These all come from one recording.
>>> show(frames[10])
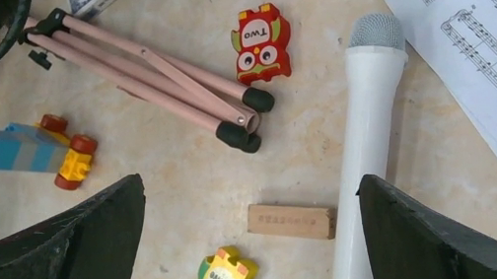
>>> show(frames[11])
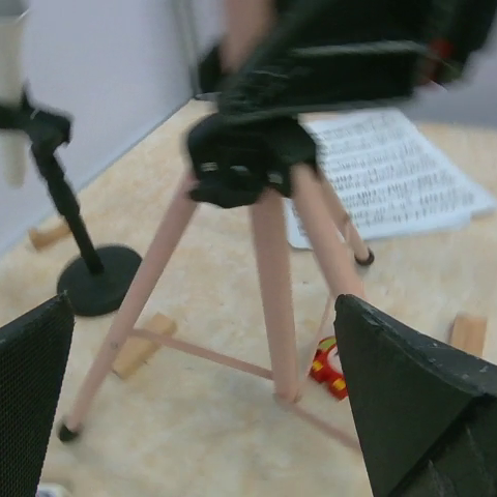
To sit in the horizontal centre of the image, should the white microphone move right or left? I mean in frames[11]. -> Right.
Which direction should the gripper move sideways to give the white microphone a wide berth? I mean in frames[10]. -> Left.
